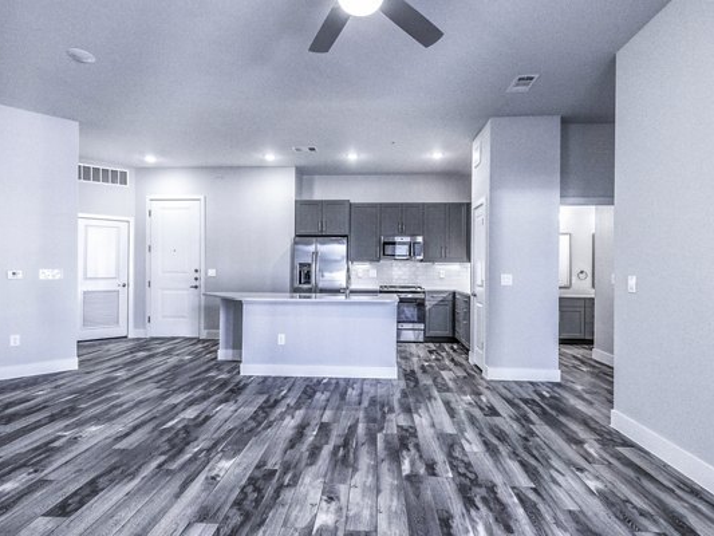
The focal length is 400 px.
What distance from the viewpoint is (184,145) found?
5498 mm

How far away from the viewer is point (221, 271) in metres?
6.65

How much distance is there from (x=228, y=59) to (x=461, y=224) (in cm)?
463

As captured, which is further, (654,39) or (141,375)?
(141,375)

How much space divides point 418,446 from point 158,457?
1.69m

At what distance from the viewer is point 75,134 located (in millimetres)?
4653

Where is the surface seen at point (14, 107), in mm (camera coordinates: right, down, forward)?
(-3702, -1728, 4241)

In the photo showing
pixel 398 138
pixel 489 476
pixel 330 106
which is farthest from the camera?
pixel 398 138

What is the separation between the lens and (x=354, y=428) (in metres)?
3.00

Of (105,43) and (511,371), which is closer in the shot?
(105,43)

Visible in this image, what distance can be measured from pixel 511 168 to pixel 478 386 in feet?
7.91

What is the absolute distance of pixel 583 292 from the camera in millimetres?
6638

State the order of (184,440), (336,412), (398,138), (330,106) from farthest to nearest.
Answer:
1. (398,138)
2. (330,106)
3. (336,412)
4. (184,440)

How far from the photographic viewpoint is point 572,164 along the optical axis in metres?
4.64

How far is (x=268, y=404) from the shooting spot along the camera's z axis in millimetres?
3514

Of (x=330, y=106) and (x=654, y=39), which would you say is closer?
(x=654, y=39)

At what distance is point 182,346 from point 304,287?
203 cm

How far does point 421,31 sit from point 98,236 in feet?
20.4

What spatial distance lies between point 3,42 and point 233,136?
7.72ft

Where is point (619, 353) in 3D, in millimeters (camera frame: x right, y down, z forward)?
(2037, 660, 3078)

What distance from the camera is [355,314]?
439 centimetres

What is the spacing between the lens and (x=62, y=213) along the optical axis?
179 inches

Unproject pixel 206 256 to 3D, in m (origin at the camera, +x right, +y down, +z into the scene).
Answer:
(-2.53, -0.19, 6.65)
